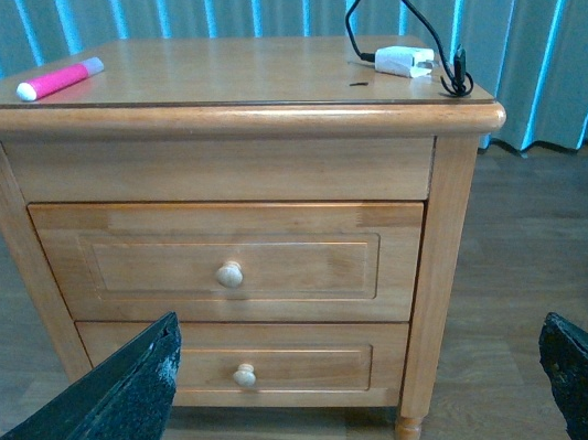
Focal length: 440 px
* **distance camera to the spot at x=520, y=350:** 745 millimetres.
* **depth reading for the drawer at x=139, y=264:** 453 millimetres.
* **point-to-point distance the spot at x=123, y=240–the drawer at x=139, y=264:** 30 millimetres.
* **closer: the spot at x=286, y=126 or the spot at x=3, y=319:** The spot at x=286, y=126.
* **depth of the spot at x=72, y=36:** 1289 millimetres.
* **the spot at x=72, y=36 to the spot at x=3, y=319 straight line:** 832 millimetres.
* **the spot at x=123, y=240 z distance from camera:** 439 millimetres.
